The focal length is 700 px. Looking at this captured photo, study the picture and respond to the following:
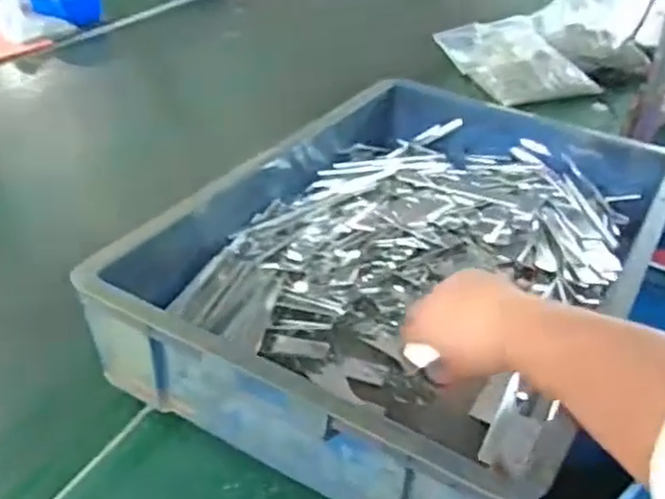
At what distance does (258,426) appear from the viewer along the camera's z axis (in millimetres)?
576

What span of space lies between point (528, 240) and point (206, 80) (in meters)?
1.312

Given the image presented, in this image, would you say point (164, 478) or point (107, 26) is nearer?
point (164, 478)

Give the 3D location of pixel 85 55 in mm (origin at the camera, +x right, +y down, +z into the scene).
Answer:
(-535, -420, 1566)

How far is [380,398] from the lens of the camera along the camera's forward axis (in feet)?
2.189

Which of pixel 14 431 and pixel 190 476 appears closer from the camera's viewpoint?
pixel 190 476

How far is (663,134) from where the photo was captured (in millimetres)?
1927

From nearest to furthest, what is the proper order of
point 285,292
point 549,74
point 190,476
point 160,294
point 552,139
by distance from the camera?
point 190,476
point 160,294
point 285,292
point 552,139
point 549,74

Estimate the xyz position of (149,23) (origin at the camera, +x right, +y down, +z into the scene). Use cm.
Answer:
(-42.6, -52.5, 167.8)

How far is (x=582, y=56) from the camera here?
4.766 feet

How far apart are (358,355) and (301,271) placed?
0.360 feet

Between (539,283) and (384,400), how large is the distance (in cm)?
23.4

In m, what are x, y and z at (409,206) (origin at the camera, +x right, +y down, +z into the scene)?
(0.091, -0.050, 0.827)

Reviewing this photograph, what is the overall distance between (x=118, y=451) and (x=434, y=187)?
0.466 m

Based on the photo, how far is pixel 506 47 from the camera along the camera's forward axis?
4.709ft

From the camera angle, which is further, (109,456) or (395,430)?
(109,456)

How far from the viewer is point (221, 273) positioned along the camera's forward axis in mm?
713

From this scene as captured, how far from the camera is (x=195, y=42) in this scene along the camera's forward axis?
1.834 metres

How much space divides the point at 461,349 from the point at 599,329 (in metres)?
0.122

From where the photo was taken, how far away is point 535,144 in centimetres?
92.8

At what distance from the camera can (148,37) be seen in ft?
5.499

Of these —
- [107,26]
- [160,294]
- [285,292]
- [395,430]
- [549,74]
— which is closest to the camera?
[395,430]

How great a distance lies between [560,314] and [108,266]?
1.236 feet
